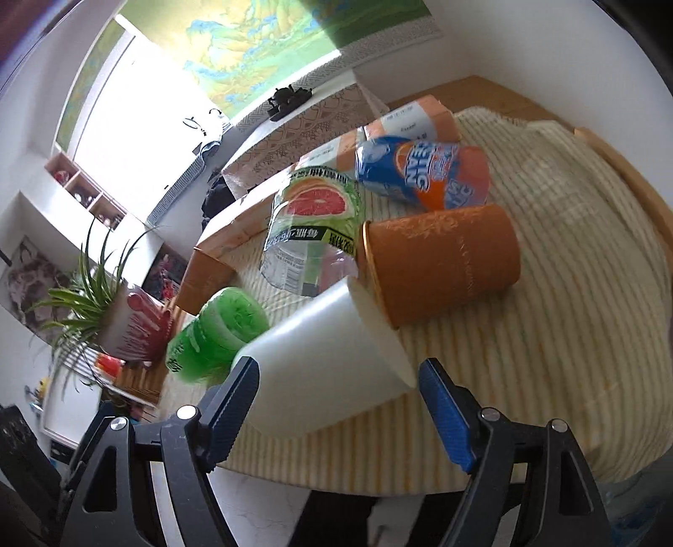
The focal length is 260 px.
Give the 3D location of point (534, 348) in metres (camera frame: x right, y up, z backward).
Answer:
(0.117, -0.033, -0.119)

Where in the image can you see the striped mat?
[568,337]

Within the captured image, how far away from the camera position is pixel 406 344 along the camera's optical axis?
6.80 inches

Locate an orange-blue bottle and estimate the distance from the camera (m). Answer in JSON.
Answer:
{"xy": [421, 173], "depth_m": 0.175}

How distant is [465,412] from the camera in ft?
0.23

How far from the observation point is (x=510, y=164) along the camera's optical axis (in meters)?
0.19

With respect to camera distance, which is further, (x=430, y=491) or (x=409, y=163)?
(x=409, y=163)

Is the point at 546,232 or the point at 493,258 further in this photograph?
the point at 546,232

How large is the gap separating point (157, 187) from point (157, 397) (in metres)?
2.95

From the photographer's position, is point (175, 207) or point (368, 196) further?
point (175, 207)

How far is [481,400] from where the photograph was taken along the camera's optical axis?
0.412ft

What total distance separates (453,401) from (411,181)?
0.17 m

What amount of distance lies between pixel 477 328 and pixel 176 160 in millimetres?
3123

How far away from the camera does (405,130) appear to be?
24.9 cm

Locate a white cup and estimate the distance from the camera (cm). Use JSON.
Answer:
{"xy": [320, 358], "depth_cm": 11.2}

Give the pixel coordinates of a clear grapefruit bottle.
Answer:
(311,236)

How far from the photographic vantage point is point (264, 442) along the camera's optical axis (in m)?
0.19

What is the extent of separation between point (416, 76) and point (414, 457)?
1780 mm

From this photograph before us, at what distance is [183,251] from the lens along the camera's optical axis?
2.46m

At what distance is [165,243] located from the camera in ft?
7.69

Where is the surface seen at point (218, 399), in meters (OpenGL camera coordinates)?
(-0.040, -0.036, -0.076)
